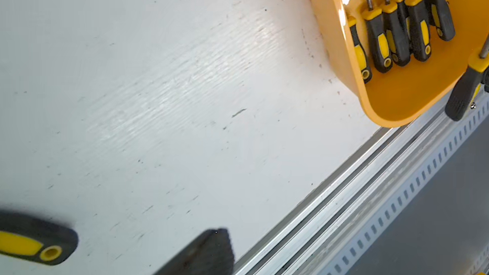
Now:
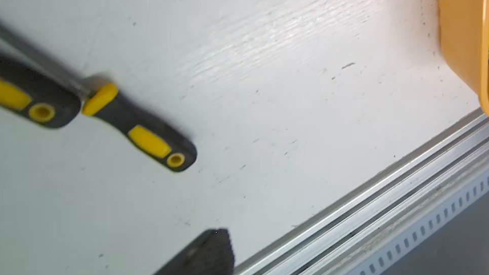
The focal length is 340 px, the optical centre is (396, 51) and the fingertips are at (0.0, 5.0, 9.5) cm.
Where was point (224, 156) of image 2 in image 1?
[115, 233]
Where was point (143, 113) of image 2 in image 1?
[1, 214]
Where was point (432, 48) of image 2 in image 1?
[327, 76]
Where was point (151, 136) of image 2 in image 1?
[15, 236]
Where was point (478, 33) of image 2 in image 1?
[347, 56]
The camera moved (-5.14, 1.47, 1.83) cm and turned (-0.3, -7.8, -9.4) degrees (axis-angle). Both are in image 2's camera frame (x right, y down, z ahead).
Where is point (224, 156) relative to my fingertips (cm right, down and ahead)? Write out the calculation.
In image 1: (115, 233)
Lens distortion: small
Corrected for the turn = (115, 233) rotated by (0.3, 7.8, 9.4) degrees = (164, 173)
Parallax in x = 164 - 224 = -60 px
Pixels from centre = 164 - 396 = -232 px
Depth = (focal length × move right - pixels from centre × move ahead) / parallax = (340 × (-5.14) - (-232) × 1.83) / (-60) = (-1747.6 - (-424.56)) / (-60) = -1323.04 / (-60) = 22.1 cm
Right of the camera ≈ -11.2 cm
Down from the camera ≈ 6.4 cm
Offset = (right, down, depth) - fingertips = (-11.2, 6.4, 22.1) - (0.0, 5.0, 9.5) = (-11.2, 1.4, 12.6) cm
Between the fingers? no
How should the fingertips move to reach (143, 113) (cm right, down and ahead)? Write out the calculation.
In image 1: (1, 214)
Lens distortion: small
Corrected for the turn = (1, 214) rotated by (0.3, 7.8, 9.4) degrees = (79, 136)
Parallax in x = 79 - 143 = -64 px
Pixels from centre = 79 - 396 = -317 px
Depth = (focal length × move right - pixels from centre × move ahead) / parallax = (340 × (-5.14) - (-317) × 1.83) / (-64) = (-1747.6 - (-580.11)) / (-64) = -1167.49 / (-64) = 18.2 cm
Right of the camera ≈ -13.5 cm
Down from the camera ≈ 3.1 cm
Offset = (right, down, depth) - fingertips = (-13.5, 3.1, 18.2) - (0.0, 5.0, 9.5) = (-13.5, -1.9, 8.7) cm
Between the fingers? no
